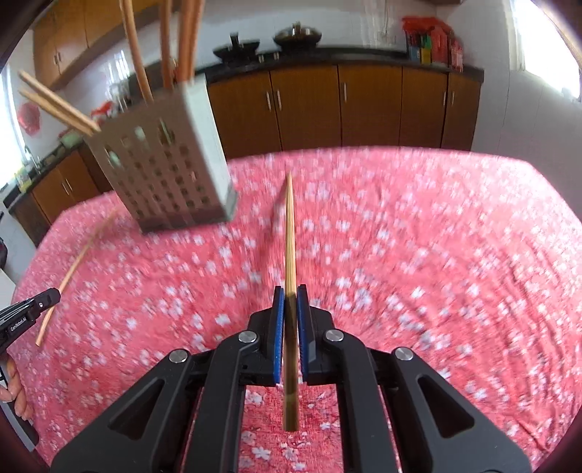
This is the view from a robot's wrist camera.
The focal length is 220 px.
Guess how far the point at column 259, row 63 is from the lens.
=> 99.7 centimeters.
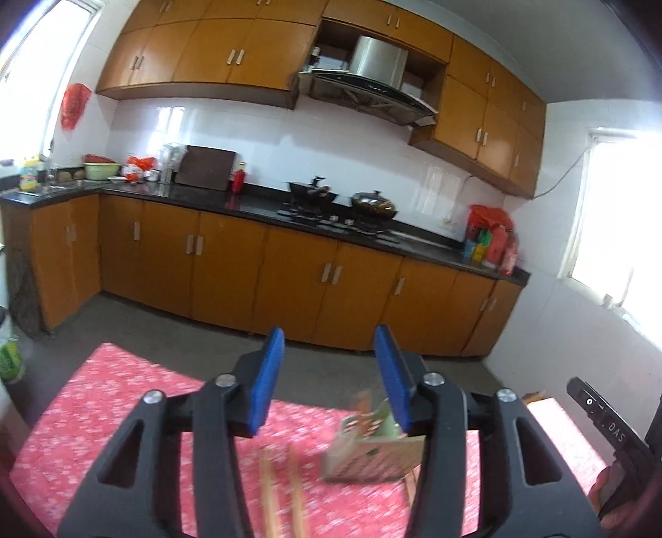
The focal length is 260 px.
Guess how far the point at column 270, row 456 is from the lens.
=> 28.4 centimeters.
